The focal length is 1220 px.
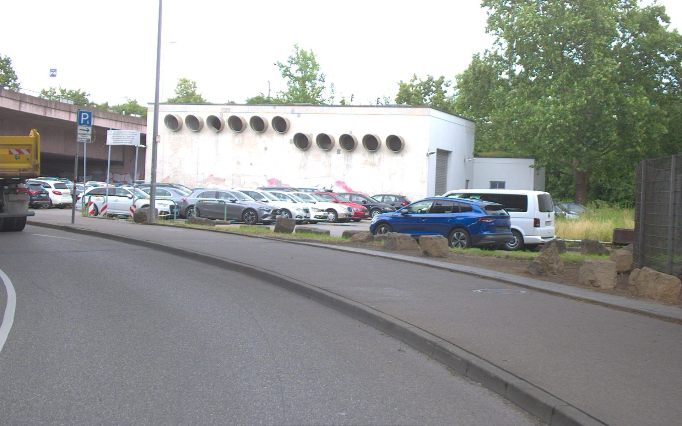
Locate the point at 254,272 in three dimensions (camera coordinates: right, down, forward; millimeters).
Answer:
(-1381, 1040, 19845)

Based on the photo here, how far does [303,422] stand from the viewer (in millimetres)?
7862

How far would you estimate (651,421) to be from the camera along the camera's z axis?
23.8ft

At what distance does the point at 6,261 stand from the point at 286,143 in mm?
54567

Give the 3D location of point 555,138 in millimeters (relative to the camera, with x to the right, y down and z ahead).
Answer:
(13661, -4387, 76923)

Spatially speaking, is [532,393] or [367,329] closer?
[532,393]

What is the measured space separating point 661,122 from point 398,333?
69802 millimetres

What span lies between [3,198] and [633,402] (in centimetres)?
2532

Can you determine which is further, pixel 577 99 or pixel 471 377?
pixel 577 99

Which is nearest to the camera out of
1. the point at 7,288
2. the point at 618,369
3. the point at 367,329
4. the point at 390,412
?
the point at 390,412

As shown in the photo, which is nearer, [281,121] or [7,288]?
[7,288]

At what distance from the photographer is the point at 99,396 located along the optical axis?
8.67 meters

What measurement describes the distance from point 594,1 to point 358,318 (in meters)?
68.9

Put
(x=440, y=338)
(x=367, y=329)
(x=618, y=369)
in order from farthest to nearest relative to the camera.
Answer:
1. (x=367, y=329)
2. (x=440, y=338)
3. (x=618, y=369)

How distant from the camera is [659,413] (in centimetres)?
753

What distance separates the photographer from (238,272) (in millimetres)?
20009

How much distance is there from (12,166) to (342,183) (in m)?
45.5

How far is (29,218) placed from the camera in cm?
3196

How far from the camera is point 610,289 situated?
17.2 m

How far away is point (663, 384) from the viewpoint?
872cm

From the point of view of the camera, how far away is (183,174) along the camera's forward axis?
260 feet

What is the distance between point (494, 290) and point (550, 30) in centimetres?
6472

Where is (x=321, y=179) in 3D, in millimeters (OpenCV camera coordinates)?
(-1090, -1806, 76020)
